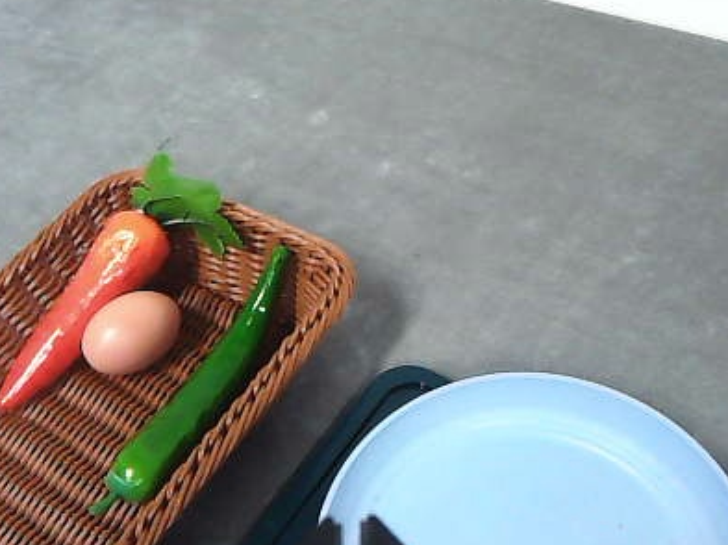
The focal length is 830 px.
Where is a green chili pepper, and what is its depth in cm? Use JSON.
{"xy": [149, 458], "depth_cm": 41.9}
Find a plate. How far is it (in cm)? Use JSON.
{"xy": [564, 508], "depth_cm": 41.8}
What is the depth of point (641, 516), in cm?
40.6
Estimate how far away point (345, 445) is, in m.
0.46
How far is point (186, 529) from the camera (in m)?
0.45
